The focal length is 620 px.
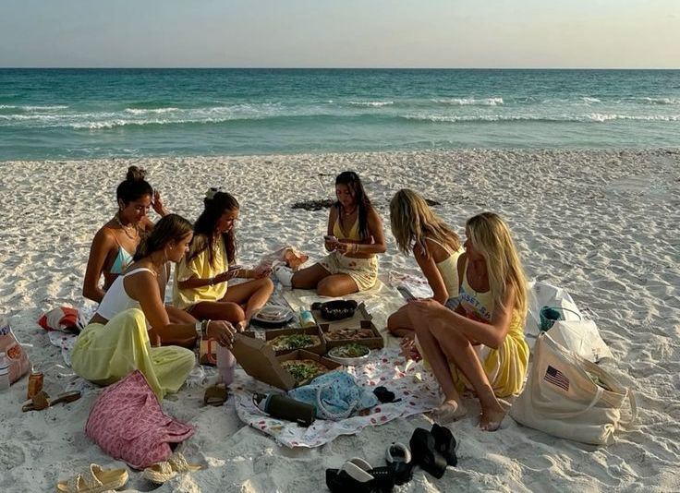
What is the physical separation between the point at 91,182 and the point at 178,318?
784 centimetres

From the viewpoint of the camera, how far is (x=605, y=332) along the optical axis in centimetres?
499

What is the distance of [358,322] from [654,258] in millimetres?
3698

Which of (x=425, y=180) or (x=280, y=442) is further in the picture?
(x=425, y=180)

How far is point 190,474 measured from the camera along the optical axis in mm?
3119

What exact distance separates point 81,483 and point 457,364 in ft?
6.96

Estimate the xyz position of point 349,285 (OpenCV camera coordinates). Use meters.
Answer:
(0.09, 0.38, 5.92)

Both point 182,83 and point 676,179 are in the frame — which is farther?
point 182,83

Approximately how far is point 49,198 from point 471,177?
762 cm

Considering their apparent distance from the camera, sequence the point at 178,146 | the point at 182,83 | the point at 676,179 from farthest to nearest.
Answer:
1. the point at 182,83
2. the point at 178,146
3. the point at 676,179

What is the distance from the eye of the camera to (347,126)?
921 inches

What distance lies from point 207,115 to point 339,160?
13.1 meters

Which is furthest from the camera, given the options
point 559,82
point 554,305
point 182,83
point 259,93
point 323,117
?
point 559,82

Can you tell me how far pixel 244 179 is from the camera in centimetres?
1212

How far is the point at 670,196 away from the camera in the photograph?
10.2 metres

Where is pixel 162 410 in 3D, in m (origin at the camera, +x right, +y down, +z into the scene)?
(-1.02, 0.94, 3.55)

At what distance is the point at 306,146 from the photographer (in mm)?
18547

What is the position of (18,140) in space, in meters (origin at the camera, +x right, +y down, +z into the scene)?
(-9.68, -3.18, 18.59)

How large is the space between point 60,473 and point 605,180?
11.0 m

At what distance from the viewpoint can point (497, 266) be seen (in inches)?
145

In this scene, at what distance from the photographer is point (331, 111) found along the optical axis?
2845 cm

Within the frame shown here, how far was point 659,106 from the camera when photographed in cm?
3378

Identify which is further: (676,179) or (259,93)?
(259,93)
